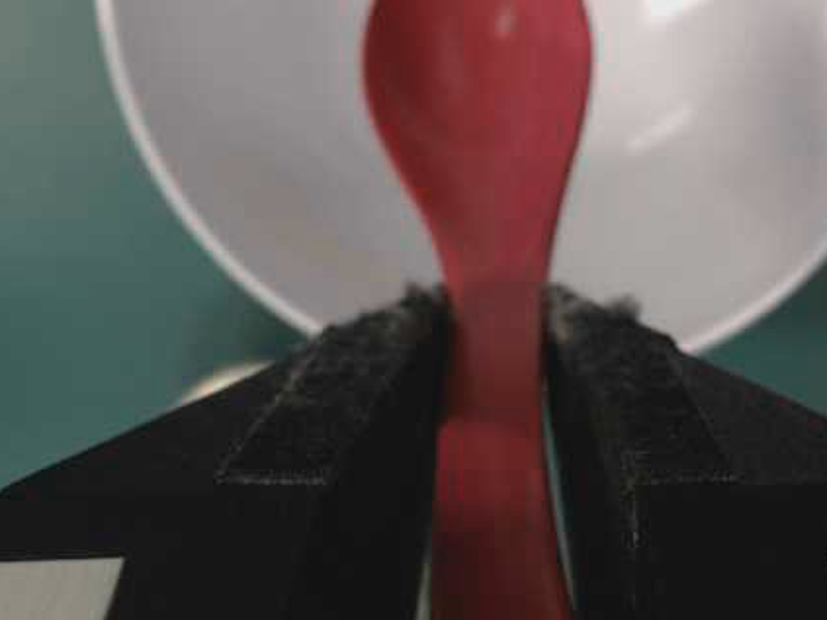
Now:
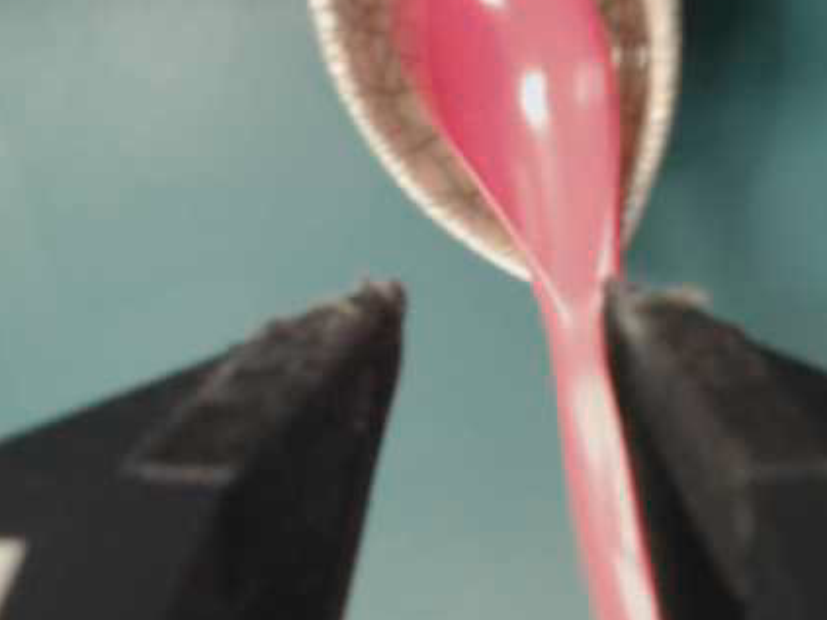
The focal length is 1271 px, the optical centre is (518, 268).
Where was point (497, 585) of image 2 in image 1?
out of view
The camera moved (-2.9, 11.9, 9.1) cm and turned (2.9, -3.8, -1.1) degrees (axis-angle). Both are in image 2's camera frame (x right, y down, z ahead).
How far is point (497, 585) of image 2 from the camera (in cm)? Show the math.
Match in image 1: out of view, so can't triangulate
Estimated depth ~ 25.9 cm
